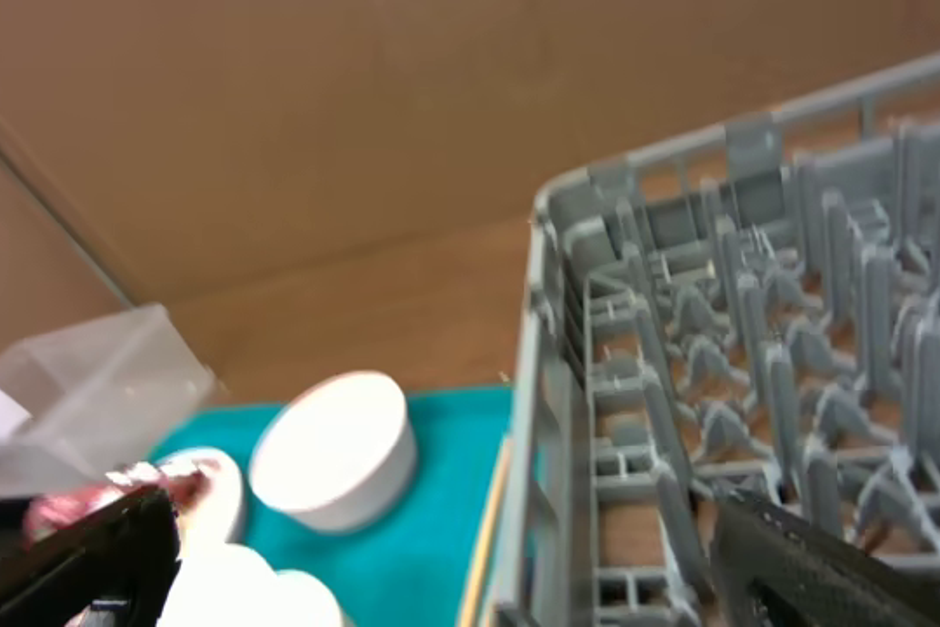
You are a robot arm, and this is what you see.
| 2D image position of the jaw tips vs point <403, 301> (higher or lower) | Lower |
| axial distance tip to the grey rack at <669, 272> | 34.1 centimeters |
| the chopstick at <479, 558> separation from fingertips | 24.7 centimeters |
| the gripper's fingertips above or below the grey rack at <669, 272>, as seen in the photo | Below |
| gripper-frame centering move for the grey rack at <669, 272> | Right 17.4 centimeters / down 8.4 centimeters |
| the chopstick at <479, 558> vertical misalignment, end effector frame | Down 18.7 centimeters |
